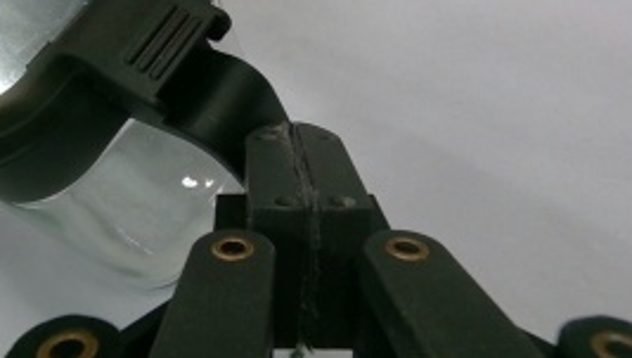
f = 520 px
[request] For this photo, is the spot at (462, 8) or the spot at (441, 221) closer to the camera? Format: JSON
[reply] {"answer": "spot at (441, 221)"}
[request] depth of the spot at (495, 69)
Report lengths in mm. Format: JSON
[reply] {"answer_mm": 178}
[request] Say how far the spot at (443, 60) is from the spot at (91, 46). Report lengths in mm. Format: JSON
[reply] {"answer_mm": 126}
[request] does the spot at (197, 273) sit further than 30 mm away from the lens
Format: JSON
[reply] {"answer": true}
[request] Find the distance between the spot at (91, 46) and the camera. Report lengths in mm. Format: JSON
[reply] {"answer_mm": 94}
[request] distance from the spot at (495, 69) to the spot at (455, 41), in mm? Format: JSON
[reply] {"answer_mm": 18}
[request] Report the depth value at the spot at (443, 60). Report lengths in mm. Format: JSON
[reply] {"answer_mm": 183}
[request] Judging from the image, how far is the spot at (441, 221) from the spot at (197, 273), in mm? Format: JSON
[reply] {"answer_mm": 105}
